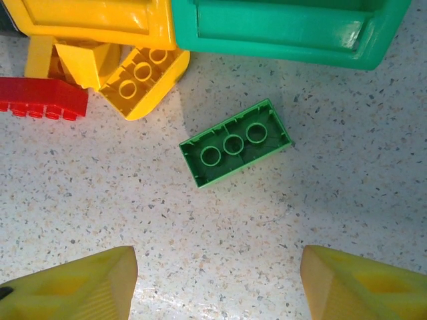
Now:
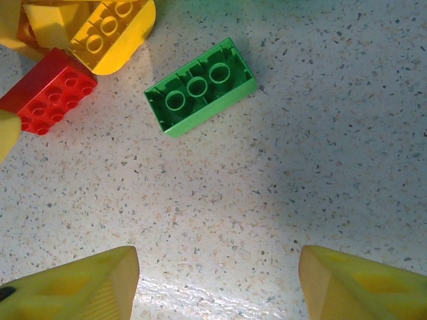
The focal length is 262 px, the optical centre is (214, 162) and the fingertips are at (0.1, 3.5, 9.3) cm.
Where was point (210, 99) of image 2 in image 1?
[245, 158]
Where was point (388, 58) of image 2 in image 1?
[417, 126]
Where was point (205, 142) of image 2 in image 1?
[235, 193]
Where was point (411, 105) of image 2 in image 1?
out of view
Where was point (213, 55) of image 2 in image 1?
[249, 112]
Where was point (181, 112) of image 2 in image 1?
[216, 168]
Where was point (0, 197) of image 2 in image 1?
[21, 229]
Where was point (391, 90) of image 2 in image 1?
[419, 158]
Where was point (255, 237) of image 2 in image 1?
[280, 288]
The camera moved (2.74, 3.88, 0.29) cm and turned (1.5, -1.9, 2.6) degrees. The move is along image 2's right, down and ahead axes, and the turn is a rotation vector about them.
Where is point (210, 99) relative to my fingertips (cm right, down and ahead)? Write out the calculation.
Same point in image 1: (245, 158)
Lens distortion: small
Corrected for the turn = (245, 158) rotated by (-1.5, 1.9, -2.6) degrees = (254, 163)
Disparity in y = 163 - 99 = 64 px
Pixels from centre = 163 - 162 = 1 px
Depth = (focal length * move down - pixels from centre * move ahead) / disparity = (262 * 3.88 - 1 * 0.29) / 64 = (1016.56 - 0.29) / 64 = 1016.27 / 64 = 15.9 cm
Right of the camera = (x - centre x) * depth / focal length = (210 - 214) * 15.9 / 262 = -0.2 cm
Down from the camera = (y - centre y) * depth / focal length = (99 - 162) * 15.9 / 262 = -3.8 cm
From the fingertips = (right, down, depth) - fingertips = (-0.2, -3.8, 15.9) - (0.1, 3.5, 9.3) = (-0.3, -7.3, 6.6) cm
Would closing now pinch that exact spot? no
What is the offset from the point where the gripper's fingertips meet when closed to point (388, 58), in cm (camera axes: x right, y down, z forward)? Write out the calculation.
Same point in image 1: (417, 126)
Lens distortion: small
Corrected for the turn = (417, 126) rotated by (-1.5, 1.9, -2.6) degrees = (429, 123)
Disparity in y = 123 - 58 = 65 px
Pixels from centre = 123 - 162 = -39 px
Depth = (focal length * move down - pixels from centre * move ahead) / disparity = (262 * 3.88 - (-39) * 0.29) / 65 = (1016.56 - (-11.31)) / 65 = 1027.87 / 65 = 15.8 cm
Right of the camera: about 10.6 cm
Down from the camera: about -6.4 cm
From the fingertips = (right, down, depth) - fingertips = (10.6, -6.4, 15.8) - (0.1, 3.5, 9.3) = (10.5, -9.9, 6.5) cm
Would closing now pinch that exact spot? no
